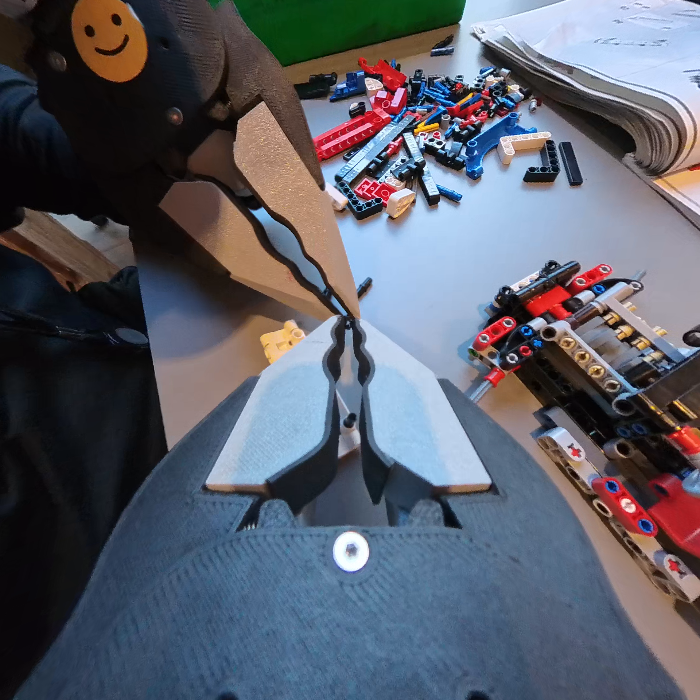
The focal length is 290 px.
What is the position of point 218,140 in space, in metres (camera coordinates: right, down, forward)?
(-0.061, -0.097, 0.136)

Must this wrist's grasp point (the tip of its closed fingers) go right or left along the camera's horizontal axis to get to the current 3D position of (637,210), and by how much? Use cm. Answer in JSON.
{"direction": "right", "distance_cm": 20.3}

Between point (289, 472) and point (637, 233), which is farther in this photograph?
point (637, 233)

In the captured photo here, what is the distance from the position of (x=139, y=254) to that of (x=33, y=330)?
0.301ft

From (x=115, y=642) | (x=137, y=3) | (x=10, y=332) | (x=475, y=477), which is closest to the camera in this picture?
(x=115, y=642)

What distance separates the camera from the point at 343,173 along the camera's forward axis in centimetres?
24.6

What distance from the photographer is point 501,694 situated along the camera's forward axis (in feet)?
0.120

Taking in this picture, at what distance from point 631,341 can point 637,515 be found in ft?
0.251

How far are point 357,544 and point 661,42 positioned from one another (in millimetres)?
447

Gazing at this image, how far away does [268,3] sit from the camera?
290mm

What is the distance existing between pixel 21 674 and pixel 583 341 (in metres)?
0.324

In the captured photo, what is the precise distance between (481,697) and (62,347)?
0.274 m

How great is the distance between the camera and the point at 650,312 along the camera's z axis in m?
0.175

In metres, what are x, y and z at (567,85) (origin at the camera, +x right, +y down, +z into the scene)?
(0.180, -0.219, 0.244)

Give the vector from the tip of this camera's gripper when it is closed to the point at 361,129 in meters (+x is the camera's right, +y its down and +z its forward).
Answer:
(0.011, -0.182, 0.109)

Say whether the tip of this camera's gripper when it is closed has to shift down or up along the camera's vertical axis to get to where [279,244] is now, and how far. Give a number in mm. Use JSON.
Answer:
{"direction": "up", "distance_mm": 69}

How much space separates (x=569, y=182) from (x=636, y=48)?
0.502ft

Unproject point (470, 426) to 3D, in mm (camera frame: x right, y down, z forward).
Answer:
(32, 20, 79)

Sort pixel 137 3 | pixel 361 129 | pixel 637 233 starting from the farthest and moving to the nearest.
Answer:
pixel 361 129
pixel 637 233
pixel 137 3

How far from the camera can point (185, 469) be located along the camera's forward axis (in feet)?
0.220

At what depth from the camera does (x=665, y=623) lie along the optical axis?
12.0 cm

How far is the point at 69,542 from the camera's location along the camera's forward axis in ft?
0.538

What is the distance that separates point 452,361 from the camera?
177 millimetres

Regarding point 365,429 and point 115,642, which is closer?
point 115,642

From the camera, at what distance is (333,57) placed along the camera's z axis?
0.341 meters

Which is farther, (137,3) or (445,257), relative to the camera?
(445,257)

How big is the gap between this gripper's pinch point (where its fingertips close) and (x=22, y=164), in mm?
272
